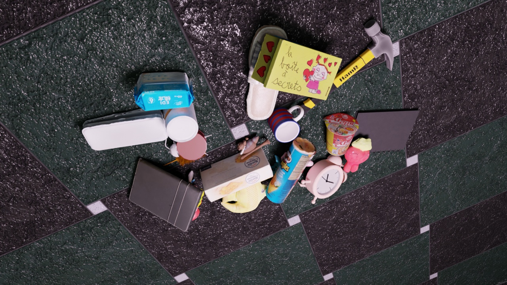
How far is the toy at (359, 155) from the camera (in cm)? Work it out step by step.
Edges: (367, 138), (346, 172)
Physical span ≈ 13.4 cm
Span in the image = sqrt((367 - 346)^2 + (172 - 138)^2) = 40 px
Focal length ≈ 360 px
Depth = focal length * physical span / span in the image = 360 * 13.4 / 40 = 120.6 cm
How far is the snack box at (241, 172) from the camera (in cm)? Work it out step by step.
Edges: (203, 186), (267, 160)
Physical span ≈ 21.3 cm
Span in the image = sqrt((267 - 203)^2 + (186 - 160)^2) = 69 px
Depth = focal length * physical span / span in the image = 360 * 21.3 / 69 = 111.1 cm
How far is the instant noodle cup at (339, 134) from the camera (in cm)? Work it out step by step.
Edges: (341, 112), (341, 155)
Physical span ≈ 13.5 cm
Span in the image = 155 - 112 = 43 px
Depth = focal length * physical span / span in the image = 360 * 13.5 / 43 = 113.0 cm
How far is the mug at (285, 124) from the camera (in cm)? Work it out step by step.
Edges: (284, 108), (284, 142)
Physical span ≈ 10.1 cm
Span in the image = 142 - 108 = 34 px
Depth = focal length * physical span / span in the image = 360 * 10.1 / 34 = 106.9 cm
